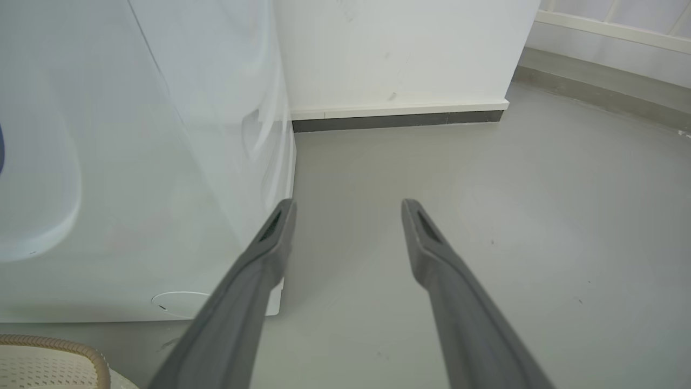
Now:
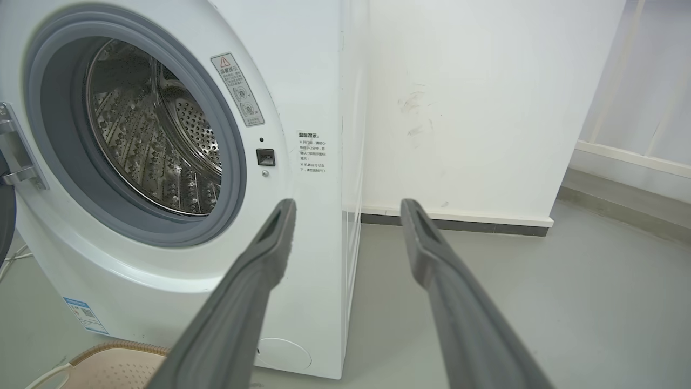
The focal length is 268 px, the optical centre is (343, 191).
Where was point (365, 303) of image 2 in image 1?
[306, 223]
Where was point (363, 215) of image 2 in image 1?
[294, 122]
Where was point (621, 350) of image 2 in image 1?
[577, 229]
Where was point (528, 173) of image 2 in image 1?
[486, 44]
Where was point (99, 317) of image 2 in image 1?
out of view
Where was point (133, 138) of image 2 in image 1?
out of view
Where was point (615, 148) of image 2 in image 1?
[573, 16]
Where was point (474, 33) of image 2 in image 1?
out of view
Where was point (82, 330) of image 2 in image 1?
out of view
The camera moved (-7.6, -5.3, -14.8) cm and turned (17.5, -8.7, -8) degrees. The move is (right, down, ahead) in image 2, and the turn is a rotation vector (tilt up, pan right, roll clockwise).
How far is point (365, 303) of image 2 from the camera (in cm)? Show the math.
Match in image 1: (306, 223)
Lens distortion: small
Corrected for the turn = (306, 223) rotated by (-17.5, 8.7, 8) degrees = (335, 308)
Disparity in x = 335 - 365 = -30 px
Pixels from centre = 335 - 343 = -8 px
Depth = (focal length * move right - pixels from centre * move ahead) / disparity = (268 * (-7.6) - (-8) * (-14.8)) / (-30) = (-2036.8 - 118.4) / (-30) = -2155.2 / (-30) = 71.8 cm
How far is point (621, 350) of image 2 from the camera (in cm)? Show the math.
Match in image 1: (577, 229)
Lens distortion: too large to triangulate
Estimated depth ≈ 58.5 cm
